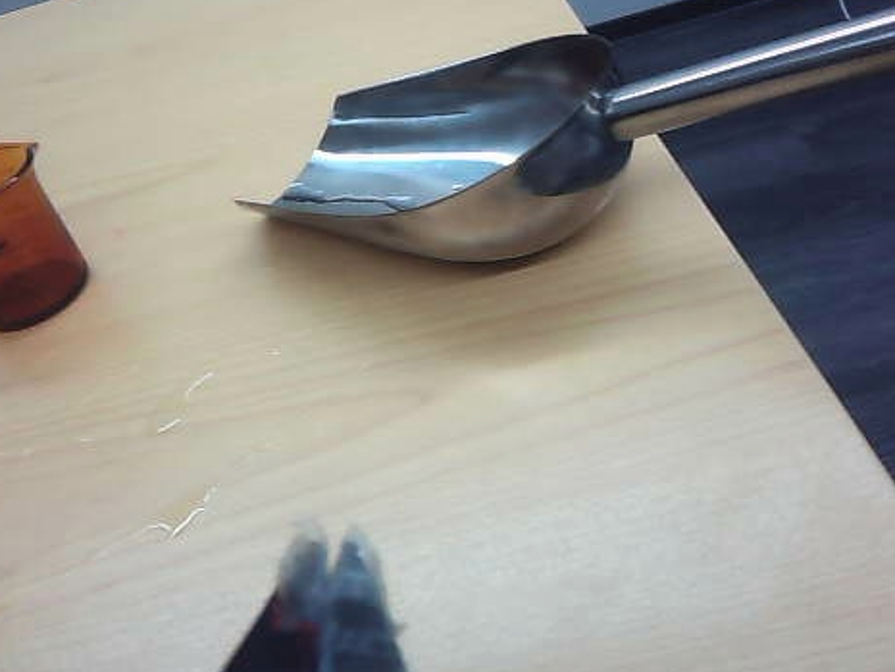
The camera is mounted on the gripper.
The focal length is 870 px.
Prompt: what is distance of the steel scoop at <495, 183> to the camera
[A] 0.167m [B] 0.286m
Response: B

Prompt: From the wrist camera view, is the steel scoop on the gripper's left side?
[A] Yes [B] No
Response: B

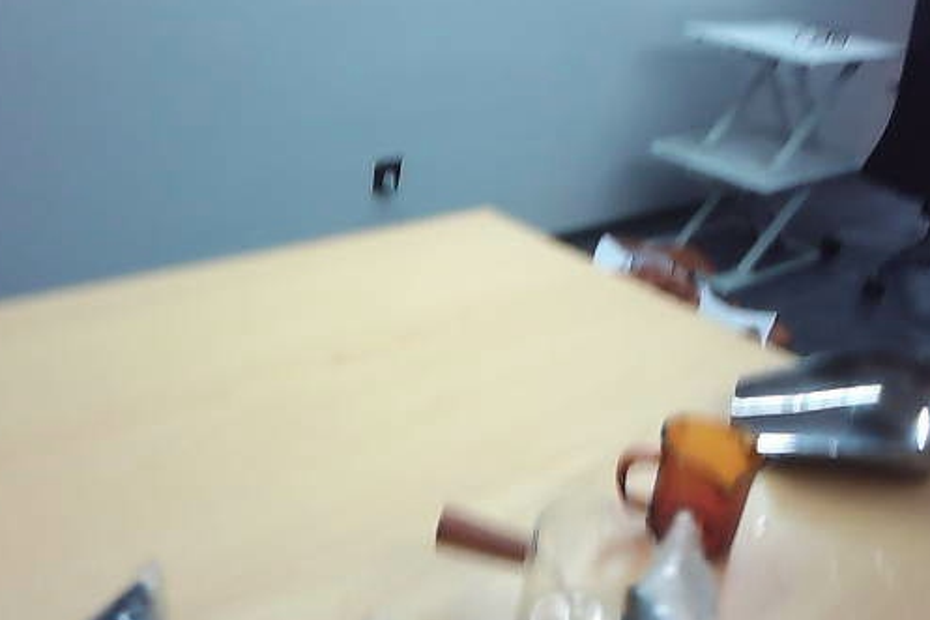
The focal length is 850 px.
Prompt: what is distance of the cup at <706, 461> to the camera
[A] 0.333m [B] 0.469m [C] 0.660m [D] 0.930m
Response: B

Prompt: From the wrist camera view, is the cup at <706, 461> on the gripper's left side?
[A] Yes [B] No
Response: B

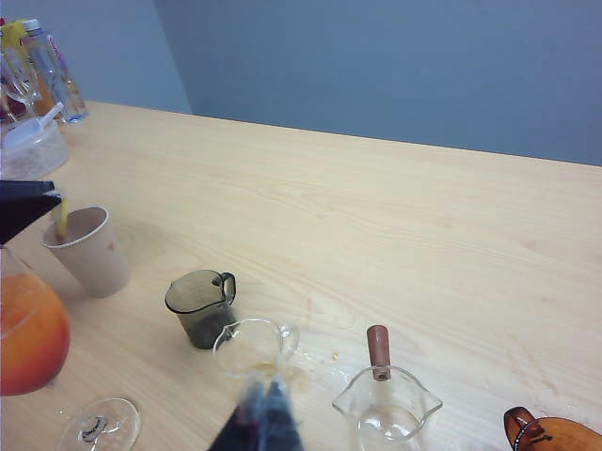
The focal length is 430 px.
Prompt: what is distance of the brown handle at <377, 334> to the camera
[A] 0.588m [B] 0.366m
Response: B

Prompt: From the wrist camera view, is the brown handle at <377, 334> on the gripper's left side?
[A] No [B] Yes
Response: A

